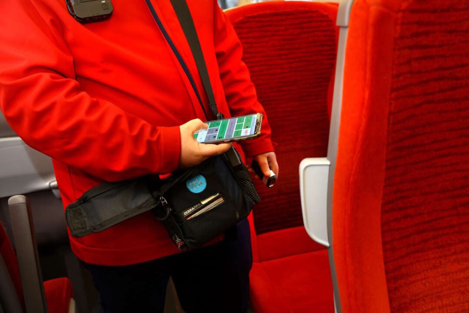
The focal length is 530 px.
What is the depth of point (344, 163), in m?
0.94
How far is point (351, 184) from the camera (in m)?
0.94
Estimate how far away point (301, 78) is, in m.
1.80
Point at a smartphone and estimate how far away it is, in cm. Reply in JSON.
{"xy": [231, 129], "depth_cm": 118.6}
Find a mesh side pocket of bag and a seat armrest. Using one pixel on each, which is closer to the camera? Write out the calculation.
Mesh side pocket of bag: pixel (247, 183), depth ~ 127.4 cm
Seat armrest: pixel (314, 197), depth ~ 100.8 cm
Compare the depths: 100.8 < 127.4
Answer: seat armrest
